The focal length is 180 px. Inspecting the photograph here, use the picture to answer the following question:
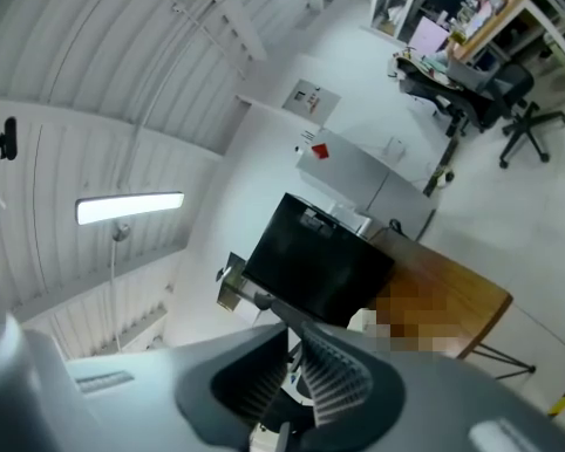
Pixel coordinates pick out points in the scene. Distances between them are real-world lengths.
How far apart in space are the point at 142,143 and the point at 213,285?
2315mm

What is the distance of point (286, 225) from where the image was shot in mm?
607

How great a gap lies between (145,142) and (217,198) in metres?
1.291

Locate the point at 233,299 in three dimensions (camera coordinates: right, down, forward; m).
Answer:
(-0.802, 1.182, 2.674)

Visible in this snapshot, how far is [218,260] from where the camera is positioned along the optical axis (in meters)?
2.732

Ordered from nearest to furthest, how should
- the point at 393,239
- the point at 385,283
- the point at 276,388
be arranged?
the point at 276,388 < the point at 385,283 < the point at 393,239

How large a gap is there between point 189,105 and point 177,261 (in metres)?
2.557

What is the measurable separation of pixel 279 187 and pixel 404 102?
6.499 feet

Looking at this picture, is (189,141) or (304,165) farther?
(189,141)

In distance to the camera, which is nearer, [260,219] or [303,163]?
[303,163]

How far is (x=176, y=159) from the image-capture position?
1.943 m

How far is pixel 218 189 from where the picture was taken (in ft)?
8.514

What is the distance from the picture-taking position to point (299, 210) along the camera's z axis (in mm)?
591

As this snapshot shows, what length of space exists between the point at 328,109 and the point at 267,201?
1.419 m

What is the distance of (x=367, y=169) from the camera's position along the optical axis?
1603 mm

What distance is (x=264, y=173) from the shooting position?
2.377 metres

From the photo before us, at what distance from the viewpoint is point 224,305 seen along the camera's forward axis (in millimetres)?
2743

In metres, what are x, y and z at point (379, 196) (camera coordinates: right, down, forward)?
(0.954, -0.309, 1.602)

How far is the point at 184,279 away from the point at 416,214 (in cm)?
370.3

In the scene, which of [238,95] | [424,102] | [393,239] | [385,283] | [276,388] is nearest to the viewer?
[276,388]

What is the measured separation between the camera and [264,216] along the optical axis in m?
2.448

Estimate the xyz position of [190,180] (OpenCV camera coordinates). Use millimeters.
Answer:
(-1316, -657, 2363)
